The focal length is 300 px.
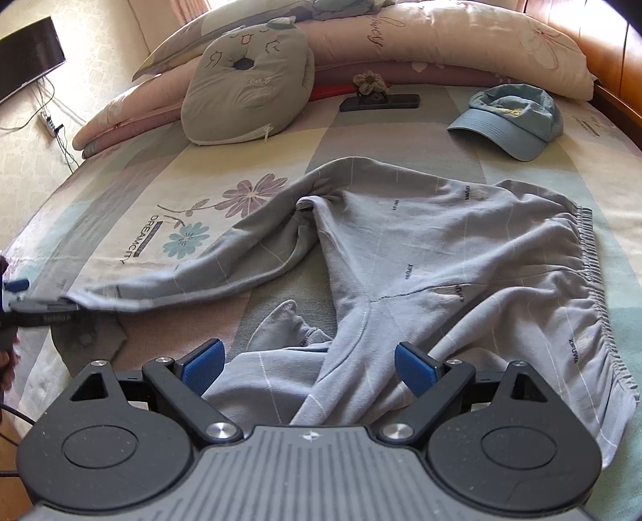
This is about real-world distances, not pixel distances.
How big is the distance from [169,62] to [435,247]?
1022 millimetres

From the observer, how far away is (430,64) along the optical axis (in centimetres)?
53.8

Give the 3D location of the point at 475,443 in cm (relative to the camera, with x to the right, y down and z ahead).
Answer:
(3.4, 3.5, 4.8)

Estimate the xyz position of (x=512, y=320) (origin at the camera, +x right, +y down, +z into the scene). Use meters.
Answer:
(0.150, 0.033, 0.186)

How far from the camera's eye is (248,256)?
308 millimetres

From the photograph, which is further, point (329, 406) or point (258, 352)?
point (258, 352)

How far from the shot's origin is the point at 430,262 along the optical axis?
25.2 centimetres

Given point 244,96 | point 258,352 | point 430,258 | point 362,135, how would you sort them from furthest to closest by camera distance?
point 244,96 → point 362,135 → point 430,258 → point 258,352

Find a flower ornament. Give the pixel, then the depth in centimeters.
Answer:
(370, 83), 49.1 centimeters

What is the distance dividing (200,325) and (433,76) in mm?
722

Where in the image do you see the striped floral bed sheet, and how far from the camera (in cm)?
(120, 225), 44.9 cm

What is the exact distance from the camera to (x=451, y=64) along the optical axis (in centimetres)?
50.5

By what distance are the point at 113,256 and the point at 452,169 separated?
0.504 metres

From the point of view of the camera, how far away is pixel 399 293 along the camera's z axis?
223mm

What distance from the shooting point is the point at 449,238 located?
0.874ft

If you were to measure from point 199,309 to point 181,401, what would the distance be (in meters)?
0.232

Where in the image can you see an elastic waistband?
[594, 280]

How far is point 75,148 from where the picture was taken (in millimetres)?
994

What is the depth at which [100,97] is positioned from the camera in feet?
4.783

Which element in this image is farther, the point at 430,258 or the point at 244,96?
the point at 244,96
